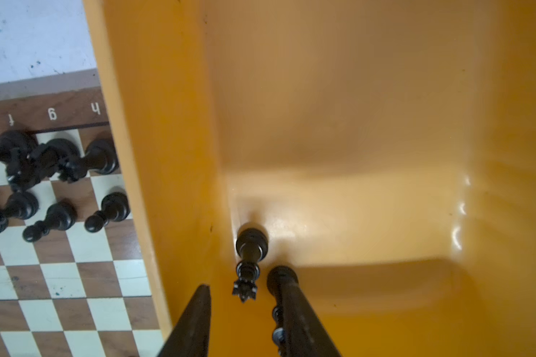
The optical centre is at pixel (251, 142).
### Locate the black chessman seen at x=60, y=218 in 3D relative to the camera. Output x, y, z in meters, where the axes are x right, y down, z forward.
-0.105, 0.031, 0.136

